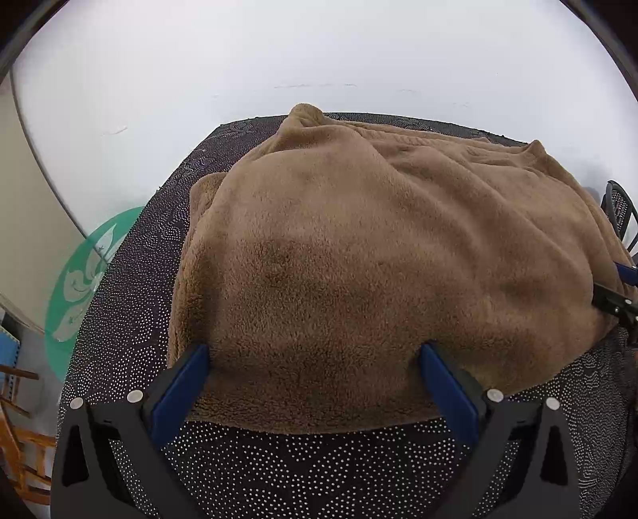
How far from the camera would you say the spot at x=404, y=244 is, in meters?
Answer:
0.098 meters
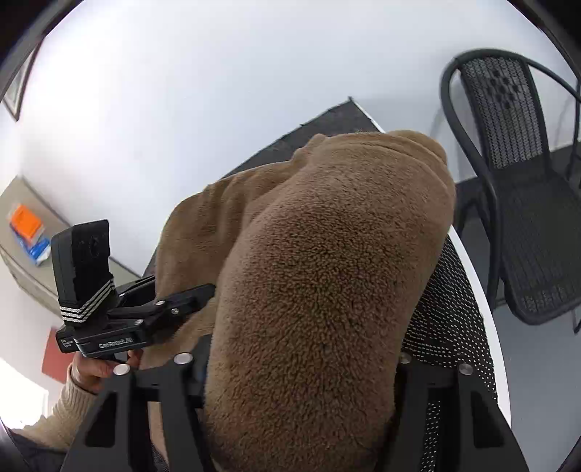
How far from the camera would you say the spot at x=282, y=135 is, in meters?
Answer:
0.621 meters
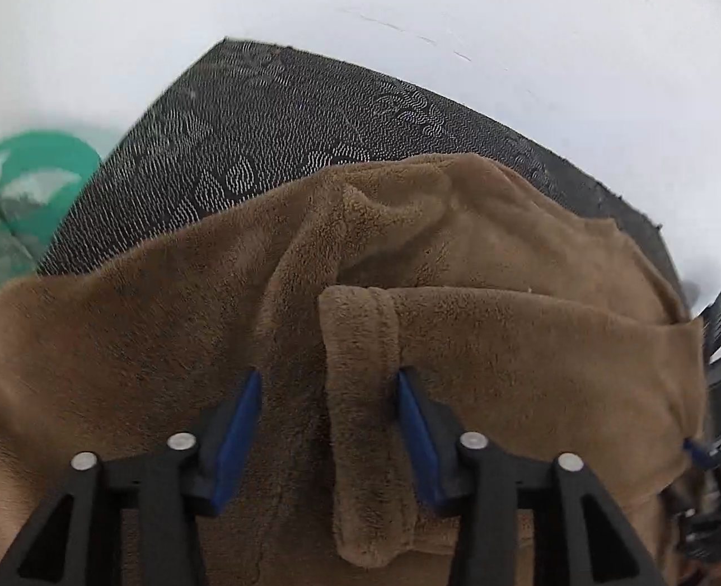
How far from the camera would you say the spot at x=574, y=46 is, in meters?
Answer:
0.245 meters
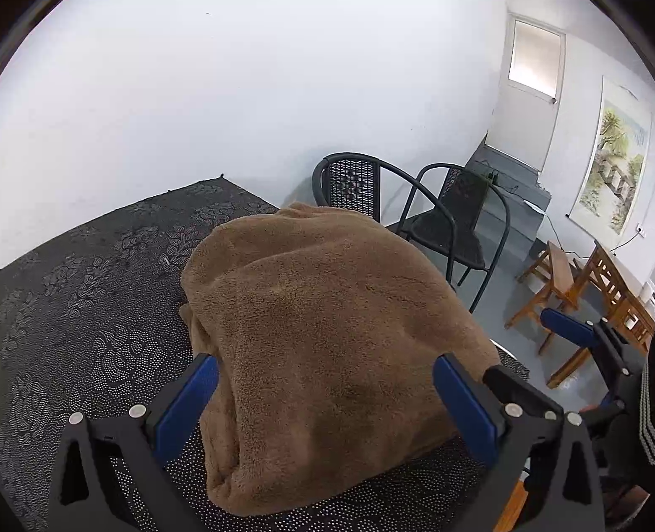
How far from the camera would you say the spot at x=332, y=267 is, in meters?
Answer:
0.190 meters
